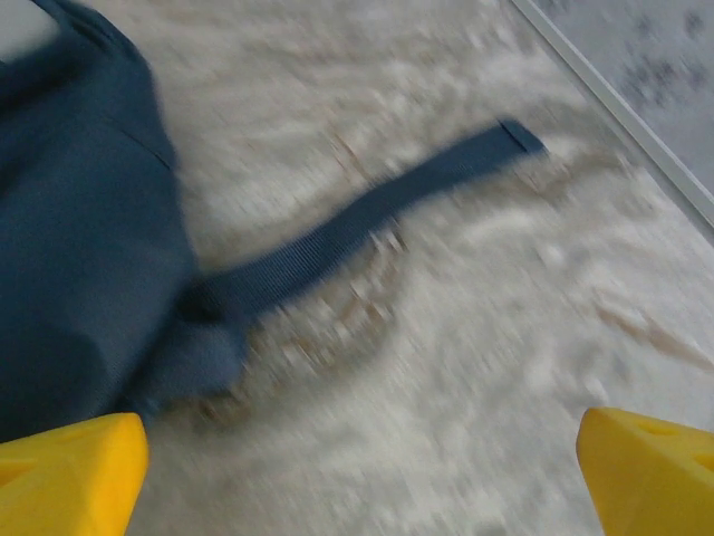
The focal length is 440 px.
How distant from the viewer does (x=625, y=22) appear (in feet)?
0.938

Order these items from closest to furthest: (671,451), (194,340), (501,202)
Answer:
(671,451)
(194,340)
(501,202)

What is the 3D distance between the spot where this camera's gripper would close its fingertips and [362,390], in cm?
5.4

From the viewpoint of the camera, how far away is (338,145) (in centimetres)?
20.1

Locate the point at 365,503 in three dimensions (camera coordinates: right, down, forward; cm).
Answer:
(0.2, 7.1, 13.1)

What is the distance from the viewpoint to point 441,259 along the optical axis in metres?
0.173

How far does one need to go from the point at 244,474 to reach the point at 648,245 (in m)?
0.180

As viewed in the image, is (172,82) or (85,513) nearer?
(85,513)

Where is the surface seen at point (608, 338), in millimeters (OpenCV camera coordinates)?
(92, 26, 160)

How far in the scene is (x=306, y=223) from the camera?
7.04 inches

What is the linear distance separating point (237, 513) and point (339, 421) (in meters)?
0.040

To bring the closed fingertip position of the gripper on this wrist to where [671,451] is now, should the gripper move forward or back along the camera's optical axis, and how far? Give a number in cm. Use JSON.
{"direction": "back", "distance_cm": 2.3}

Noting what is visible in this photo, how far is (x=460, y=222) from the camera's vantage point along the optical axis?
18.3 cm

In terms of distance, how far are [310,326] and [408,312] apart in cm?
3.6

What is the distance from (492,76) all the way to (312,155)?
0.112 metres

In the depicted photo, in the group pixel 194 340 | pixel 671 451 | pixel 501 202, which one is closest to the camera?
pixel 671 451

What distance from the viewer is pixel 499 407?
14.6cm

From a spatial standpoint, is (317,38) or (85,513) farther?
(317,38)

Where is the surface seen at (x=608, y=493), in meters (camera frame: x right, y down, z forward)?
(0.049, 0.044, 0.085)

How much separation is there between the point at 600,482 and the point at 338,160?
15.4 centimetres

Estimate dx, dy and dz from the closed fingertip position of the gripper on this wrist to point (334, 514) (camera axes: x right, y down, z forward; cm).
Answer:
(-0.8, 3.8, 3.5)

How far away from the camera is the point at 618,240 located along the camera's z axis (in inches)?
7.18

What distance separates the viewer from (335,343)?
154 millimetres

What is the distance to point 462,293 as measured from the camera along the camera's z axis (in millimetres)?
167

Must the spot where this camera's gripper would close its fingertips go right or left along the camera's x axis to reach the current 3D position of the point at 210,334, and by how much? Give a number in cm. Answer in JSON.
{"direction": "left", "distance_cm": 4.4}

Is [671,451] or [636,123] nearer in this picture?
[671,451]

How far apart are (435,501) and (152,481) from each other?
3.37 inches
